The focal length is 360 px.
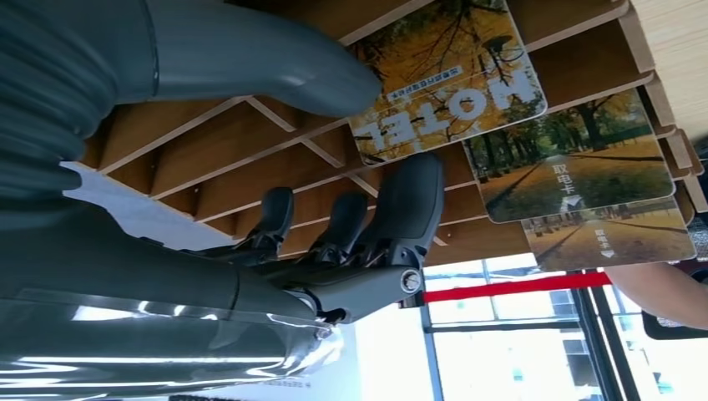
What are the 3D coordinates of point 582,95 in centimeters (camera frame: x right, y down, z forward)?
(3.8, -1.8, 5.9)

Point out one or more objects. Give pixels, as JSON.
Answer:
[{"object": "card marked HOTEL", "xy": [454, 70]}, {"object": "rack", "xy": [251, 142]}]

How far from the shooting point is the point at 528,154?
0.07m

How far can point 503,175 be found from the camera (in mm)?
72

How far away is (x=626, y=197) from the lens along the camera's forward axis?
6.3 cm

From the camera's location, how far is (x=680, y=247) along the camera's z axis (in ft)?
0.24

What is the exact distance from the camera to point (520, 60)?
0.05 metres

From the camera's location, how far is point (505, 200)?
0.239ft

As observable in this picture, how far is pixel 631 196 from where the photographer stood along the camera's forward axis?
0.06 metres

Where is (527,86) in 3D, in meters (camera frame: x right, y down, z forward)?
(0.026, -0.018, 0.054)

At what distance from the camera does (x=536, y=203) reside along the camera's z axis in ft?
0.23
